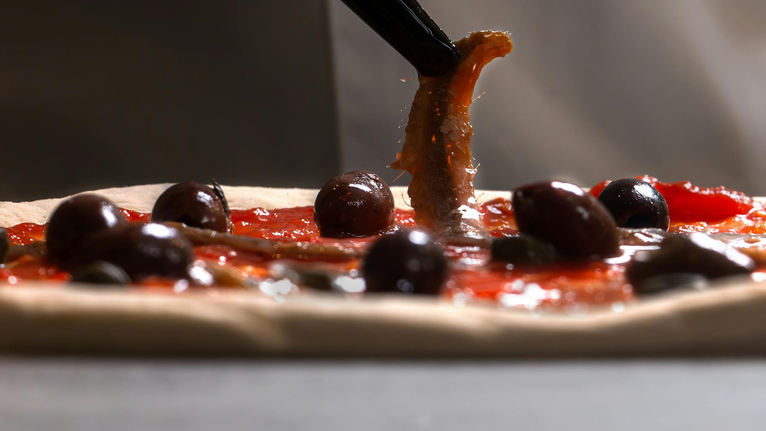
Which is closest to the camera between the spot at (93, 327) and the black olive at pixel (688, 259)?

The spot at (93, 327)

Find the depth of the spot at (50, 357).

Approx. 29.4 cm

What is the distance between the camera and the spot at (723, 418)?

Approx. 26.9 cm

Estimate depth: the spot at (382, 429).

Approx. 26.8 cm

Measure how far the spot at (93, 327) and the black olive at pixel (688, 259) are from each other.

Approx. 10.6 cm

